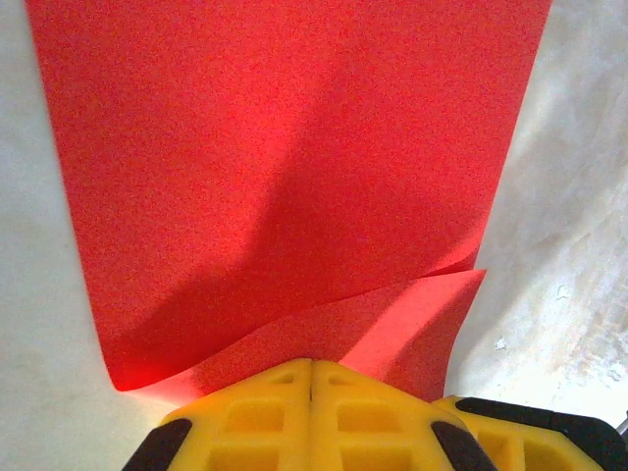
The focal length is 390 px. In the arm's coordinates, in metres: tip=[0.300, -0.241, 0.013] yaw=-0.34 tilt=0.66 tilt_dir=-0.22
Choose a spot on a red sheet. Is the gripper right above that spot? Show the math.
Red sheet: at (273, 161)
Where the gripper would land: (308, 377)
Offset right in the picture ≈ -0.009 m
Offset up in the picture ≈ 0.054 m
Picture right, in the arm's axes = (cos(yaw), sin(yaw)) = (cos(-0.34), sin(-0.34)) = (0.943, -0.333)
Picture up, in the arm's axes = (-sin(yaw), cos(yaw)) = (0.333, 0.943)
Move = offset right × picture right + offset up × picture up = -0.009 × (0.943, -0.333) + 0.054 × (0.333, 0.943) = (0.009, 0.054) m
Target = tip + move = (0.300, -0.241) + (0.009, 0.054) = (0.309, -0.187) m
Distance to move = √(0.009² + 0.054²) = 0.055 m
Lined up (within 0.02 m)? 0.055 ≥ 0.02, so no
